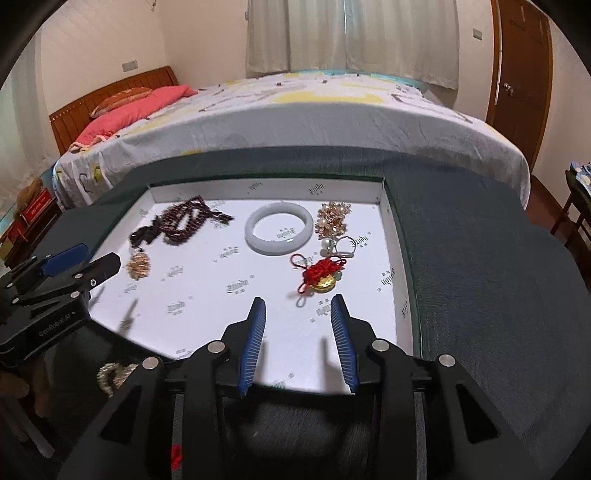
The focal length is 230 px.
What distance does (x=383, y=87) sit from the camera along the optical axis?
2.373ft

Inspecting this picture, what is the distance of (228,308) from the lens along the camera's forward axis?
6.83 inches

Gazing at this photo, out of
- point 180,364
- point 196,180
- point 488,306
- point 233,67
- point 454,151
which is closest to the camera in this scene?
point 180,364

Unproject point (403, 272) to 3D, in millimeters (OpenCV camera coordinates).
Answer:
(80, 19, 159)

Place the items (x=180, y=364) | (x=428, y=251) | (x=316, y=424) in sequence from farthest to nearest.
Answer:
(x=428, y=251) → (x=316, y=424) → (x=180, y=364)

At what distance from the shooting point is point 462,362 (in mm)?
122

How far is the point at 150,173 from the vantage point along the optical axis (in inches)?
16.98

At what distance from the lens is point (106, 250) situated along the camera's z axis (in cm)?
21.2

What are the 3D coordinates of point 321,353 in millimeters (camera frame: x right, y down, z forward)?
(16, 73, 144)

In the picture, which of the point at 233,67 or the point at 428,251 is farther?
the point at 233,67

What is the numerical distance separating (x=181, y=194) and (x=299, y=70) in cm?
167.5

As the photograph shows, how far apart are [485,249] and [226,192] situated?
0.328 m

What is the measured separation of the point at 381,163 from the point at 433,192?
0.108 m

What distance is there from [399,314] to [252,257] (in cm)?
13.8

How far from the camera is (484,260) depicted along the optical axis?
18.8cm

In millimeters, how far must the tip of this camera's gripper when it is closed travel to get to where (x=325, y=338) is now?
40

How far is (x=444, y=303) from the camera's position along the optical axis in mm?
161

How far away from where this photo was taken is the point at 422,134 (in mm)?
358

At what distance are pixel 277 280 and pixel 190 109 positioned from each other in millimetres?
793

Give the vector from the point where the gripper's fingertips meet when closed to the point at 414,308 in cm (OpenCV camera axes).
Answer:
(7.4, 0.3, 0.0)

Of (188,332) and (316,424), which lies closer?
(316,424)

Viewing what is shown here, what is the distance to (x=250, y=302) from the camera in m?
0.177

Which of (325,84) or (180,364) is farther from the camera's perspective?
(325,84)

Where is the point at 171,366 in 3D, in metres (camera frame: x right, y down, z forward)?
(-0.049, 0.046, 0.069)

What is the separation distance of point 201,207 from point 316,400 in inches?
9.43

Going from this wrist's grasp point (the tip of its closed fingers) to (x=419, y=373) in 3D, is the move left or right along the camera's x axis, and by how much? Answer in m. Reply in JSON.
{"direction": "right", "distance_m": 0.043}

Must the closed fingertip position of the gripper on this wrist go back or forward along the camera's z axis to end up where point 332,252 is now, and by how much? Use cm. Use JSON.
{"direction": "forward", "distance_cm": 7.7}
